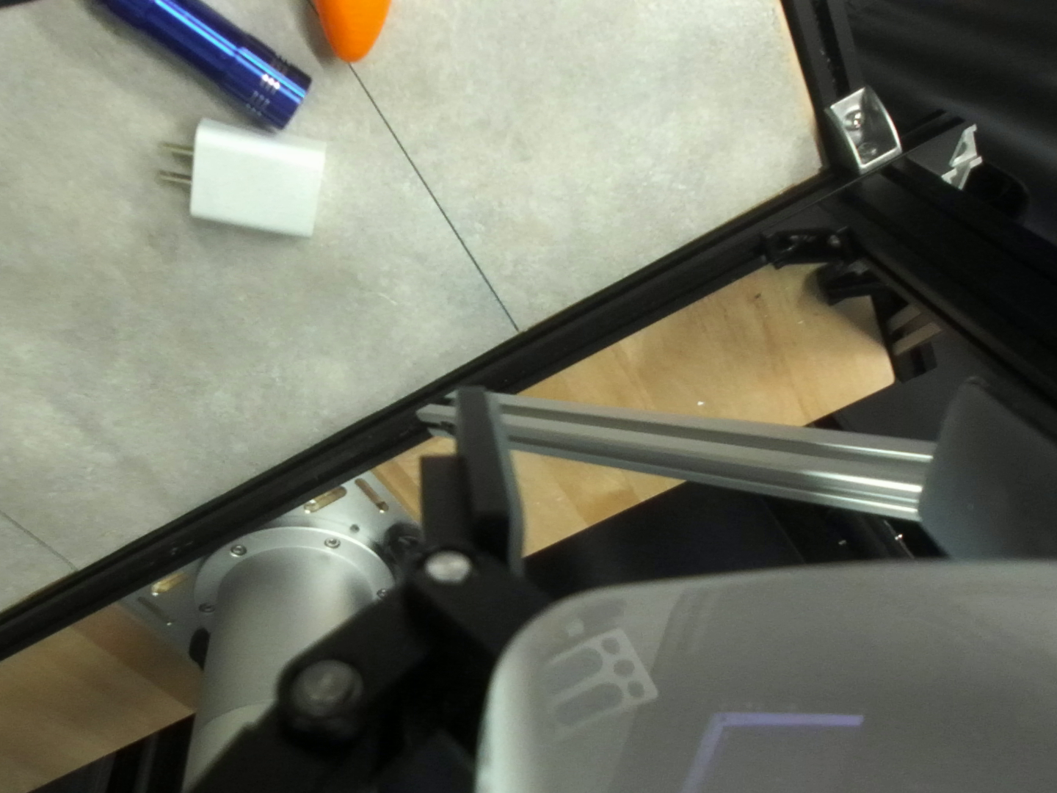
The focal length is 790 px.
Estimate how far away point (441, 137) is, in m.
0.346
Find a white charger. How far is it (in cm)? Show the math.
Pixel: (257, 172)
Opposite edges: (231, 223), (248, 130)
Apparent size = √((248 - 231)² + (223 - 130)²) = 95 px
Real size ≈ 3.9 cm
Distance from the camera = focal length × real size / apparent size = 790 × 3.9 / 95 = 32.4 cm
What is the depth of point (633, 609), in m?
0.079
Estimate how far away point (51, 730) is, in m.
0.563
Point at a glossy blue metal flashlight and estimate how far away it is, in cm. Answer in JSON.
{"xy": [277, 95], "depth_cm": 31.1}
